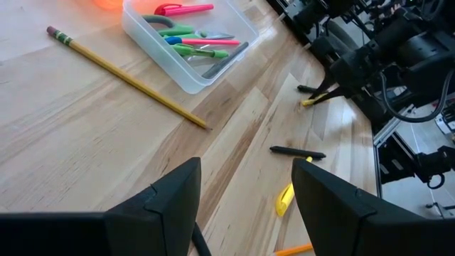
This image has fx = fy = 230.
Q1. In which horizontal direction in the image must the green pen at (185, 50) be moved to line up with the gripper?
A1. Right

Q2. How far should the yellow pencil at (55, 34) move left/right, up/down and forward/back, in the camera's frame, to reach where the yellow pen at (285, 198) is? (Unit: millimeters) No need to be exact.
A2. Right: 238 mm, down: 180 mm and forward: 83 mm

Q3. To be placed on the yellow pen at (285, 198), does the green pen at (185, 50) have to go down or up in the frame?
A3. Down

